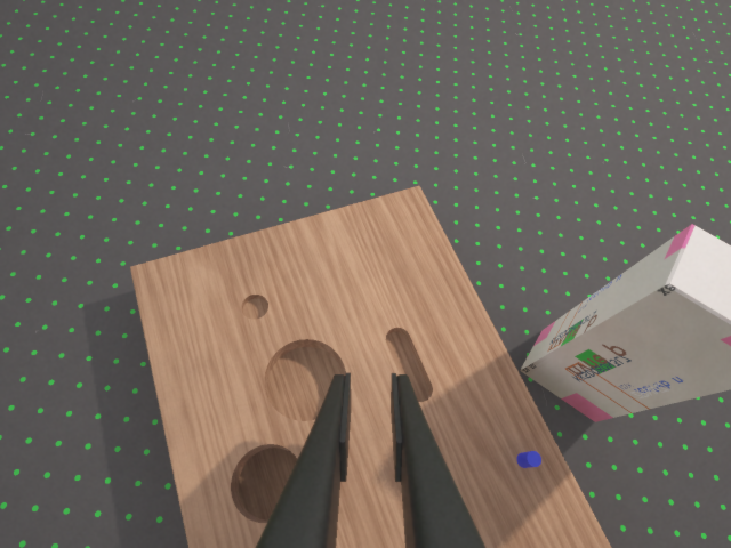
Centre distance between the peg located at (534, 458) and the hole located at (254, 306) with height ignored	0.138 meters
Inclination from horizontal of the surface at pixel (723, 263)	0°
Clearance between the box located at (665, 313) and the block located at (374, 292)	0.014 meters
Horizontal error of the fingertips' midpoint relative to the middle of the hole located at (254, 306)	0.068 meters
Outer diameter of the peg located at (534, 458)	0.006 meters
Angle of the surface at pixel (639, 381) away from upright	0°
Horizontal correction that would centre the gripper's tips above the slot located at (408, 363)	0.028 meters
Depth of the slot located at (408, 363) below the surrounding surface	0.007 meters
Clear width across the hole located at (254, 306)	0.013 meters
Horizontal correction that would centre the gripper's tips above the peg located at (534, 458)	0.073 meters
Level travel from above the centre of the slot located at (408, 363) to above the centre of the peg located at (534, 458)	0.063 meters
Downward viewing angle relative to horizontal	64°
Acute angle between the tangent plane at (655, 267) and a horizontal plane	90°
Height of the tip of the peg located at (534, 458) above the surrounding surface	0.011 meters
